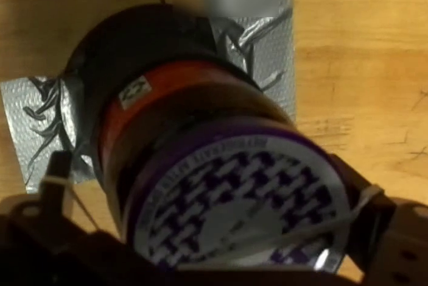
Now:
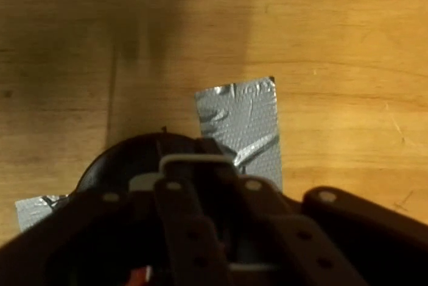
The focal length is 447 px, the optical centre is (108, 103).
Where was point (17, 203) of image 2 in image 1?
[2, 85]
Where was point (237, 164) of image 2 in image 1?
[242, 42]
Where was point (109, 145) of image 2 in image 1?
[101, 18]
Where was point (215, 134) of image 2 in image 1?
[219, 5]
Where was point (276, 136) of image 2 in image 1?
[288, 9]
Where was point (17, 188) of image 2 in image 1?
[1, 67]
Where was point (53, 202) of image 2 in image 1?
[40, 84]
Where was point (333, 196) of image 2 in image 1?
on the gripper
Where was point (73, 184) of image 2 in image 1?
[62, 63]
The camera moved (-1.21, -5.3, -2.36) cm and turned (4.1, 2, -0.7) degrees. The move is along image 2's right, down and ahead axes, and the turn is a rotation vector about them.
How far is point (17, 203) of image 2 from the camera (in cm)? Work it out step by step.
In image 1: (2, 85)
Lens distortion: small
Without the rotation = (2, 85) rotated by (-4.1, -2, 0.7) degrees = (-15, 116)
Parallax in y = 116 − 203 = -87 px
Pixels from centre = 116 − 103 = 13 px
Depth = (focal length × move down − pixels from centre × move ahead) ÷ parallax = (447 × (-5.3) − 13 × (-2.36)) ÷ (-87) = (-2369.1 − (-30.68)) ÷ (-87) = -2338.42 ÷ (-87) = 26.9 cm
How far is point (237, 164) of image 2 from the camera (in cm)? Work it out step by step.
In image 1: (242, 42)
Lens distortion: small
Without the rotation = (242, 42) rotated by (-4.1, -2, 0.7) degrees = (225, 76)
Parallax in y = 76 − 164 = -88 px
Pixels from centre = 76 − 103 = -27 px
Depth = (focal length × move down − pixels from centre × move ahead) ÷ parallax = (447 × (-5.3) − (-27) × (-2.36)) ÷ (-88) = (-2369.1 − 63.72) ÷ (-88) = -2432.82 ÷ (-88) = 27.6 cm
